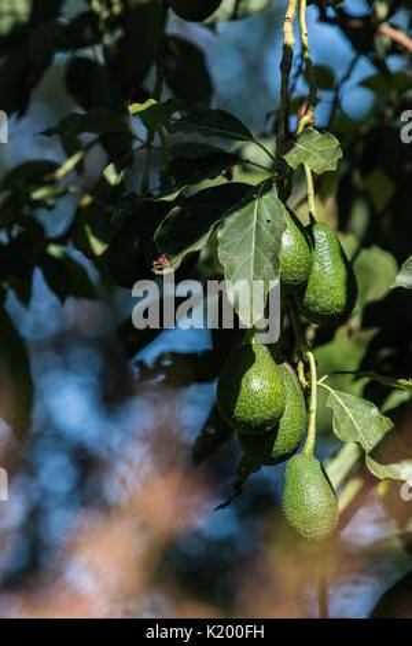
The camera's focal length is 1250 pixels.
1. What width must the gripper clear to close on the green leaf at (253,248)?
0.06 meters
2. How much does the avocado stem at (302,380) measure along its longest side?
0.15 meters
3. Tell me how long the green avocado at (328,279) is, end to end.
0.10 meters
